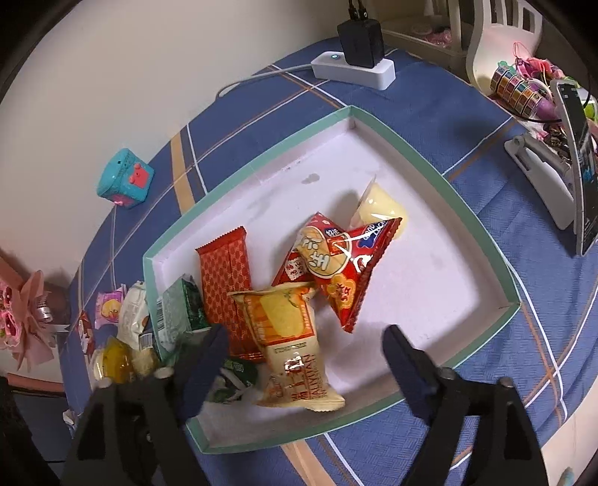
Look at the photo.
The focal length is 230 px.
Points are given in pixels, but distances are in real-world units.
| the spot at pixel column 341, row 143–the spot at pixel column 275, row 400 distance | 24 cm |
| camera-to-spot at pixel column 216, row 268 distance | 21 cm |
| the spot at pixel column 307, row 132 camera depth | 20 cm |
| nearer the camera, the spot at pixel column 355, row 425 or the spot at pixel column 341, row 143 | the spot at pixel column 355, row 425 |
| the spot at pixel column 216, row 268 → the spot at pixel column 355, row 425 length | 18 cm |
